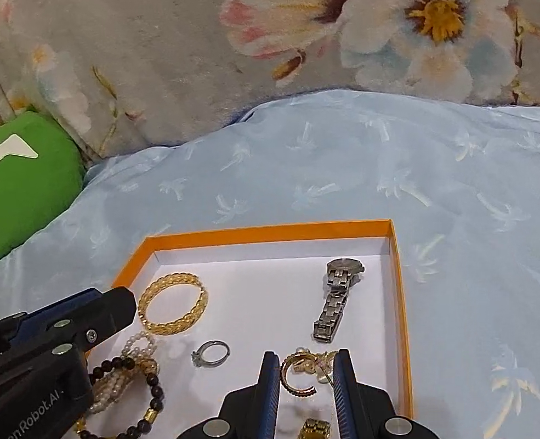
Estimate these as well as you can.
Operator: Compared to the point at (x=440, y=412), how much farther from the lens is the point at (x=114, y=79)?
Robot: 33.2 cm
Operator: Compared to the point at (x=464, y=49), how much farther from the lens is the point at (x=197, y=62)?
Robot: 11.1 cm
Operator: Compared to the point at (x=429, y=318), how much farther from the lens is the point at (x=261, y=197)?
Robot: 16.5 cm
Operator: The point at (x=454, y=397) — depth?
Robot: 14.0 cm
